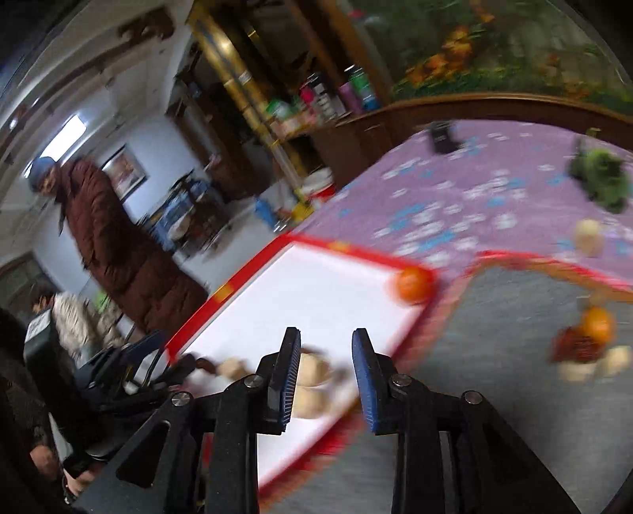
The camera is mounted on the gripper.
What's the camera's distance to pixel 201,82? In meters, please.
2.618
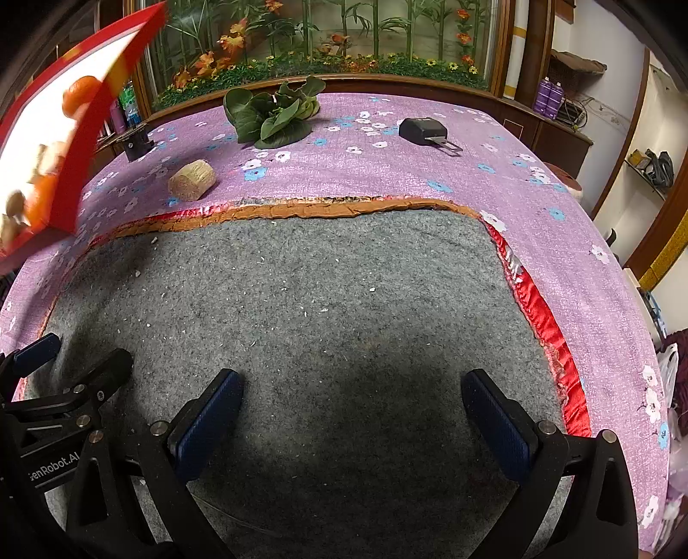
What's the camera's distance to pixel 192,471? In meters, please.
0.055
